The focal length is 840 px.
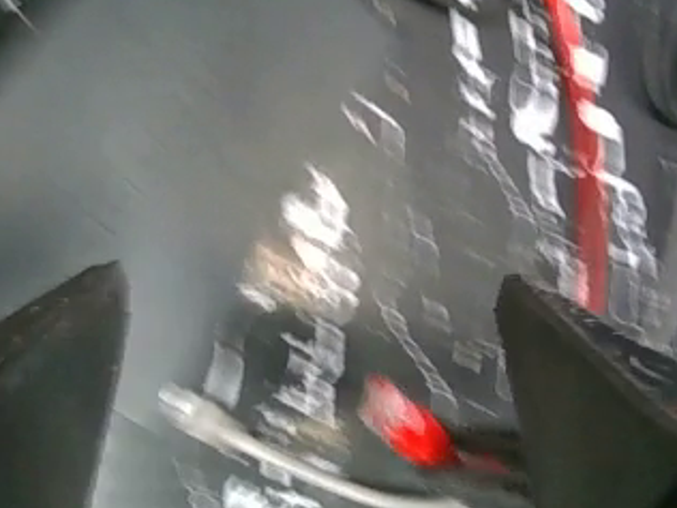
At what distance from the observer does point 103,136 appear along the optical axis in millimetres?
239

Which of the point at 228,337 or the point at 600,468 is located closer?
the point at 600,468

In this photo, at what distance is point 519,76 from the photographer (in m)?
0.370

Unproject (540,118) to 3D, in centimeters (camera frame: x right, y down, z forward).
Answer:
(9.3, -6.2, 38.0)

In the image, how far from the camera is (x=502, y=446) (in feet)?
0.842

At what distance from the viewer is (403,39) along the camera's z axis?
1.087 feet

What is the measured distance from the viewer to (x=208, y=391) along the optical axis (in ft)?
0.966

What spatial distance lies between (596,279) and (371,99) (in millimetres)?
159

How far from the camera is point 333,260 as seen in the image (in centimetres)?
32.0

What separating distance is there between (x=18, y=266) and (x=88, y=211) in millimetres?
25

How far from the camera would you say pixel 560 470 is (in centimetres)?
11.9

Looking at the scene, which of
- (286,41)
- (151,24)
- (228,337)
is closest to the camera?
(151,24)

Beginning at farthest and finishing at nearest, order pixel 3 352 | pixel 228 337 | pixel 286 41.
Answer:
pixel 228 337
pixel 286 41
pixel 3 352

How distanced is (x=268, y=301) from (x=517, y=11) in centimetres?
17.4

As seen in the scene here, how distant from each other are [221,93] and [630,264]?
0.830ft

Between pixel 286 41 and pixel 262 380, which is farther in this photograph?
pixel 262 380

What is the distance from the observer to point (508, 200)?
372 mm

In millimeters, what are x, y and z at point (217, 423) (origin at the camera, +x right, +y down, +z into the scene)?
(-40, 55, 281)

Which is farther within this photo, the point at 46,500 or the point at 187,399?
the point at 187,399

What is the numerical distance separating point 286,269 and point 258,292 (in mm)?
14

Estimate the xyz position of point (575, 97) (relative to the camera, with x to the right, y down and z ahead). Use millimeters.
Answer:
(112, -74, 392)

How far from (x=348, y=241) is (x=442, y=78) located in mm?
82

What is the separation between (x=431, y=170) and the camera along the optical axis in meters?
0.345
